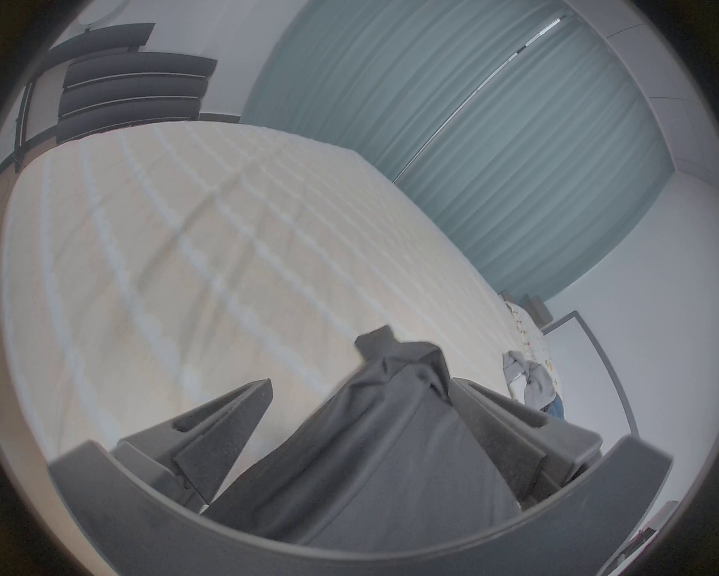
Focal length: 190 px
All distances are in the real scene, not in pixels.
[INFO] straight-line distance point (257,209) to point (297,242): 8.0 centimetres
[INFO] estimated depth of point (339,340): 22.1 centimetres
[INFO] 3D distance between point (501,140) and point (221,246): 161.9 centimetres
